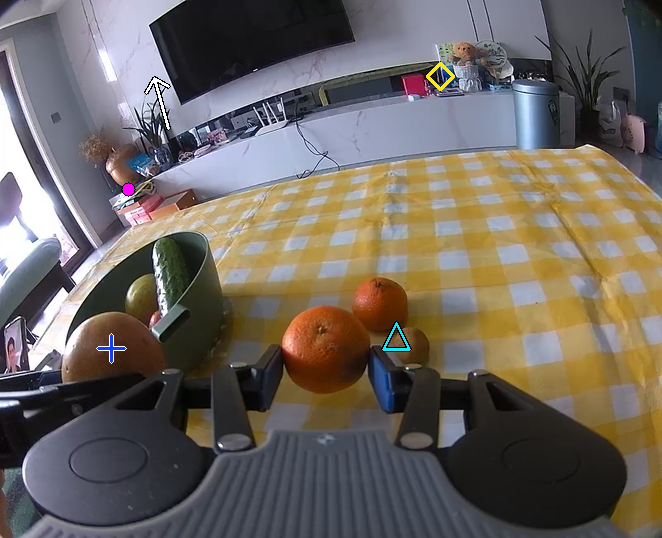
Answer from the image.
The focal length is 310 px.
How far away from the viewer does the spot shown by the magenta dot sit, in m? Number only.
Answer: 1.88
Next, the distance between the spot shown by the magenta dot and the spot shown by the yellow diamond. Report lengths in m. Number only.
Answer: 2.23
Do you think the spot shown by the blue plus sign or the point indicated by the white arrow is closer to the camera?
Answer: spot shown by the blue plus sign
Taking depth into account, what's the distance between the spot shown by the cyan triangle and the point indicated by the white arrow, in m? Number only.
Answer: 2.40
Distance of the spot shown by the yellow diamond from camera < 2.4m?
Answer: yes
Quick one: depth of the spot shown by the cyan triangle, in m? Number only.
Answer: 0.22
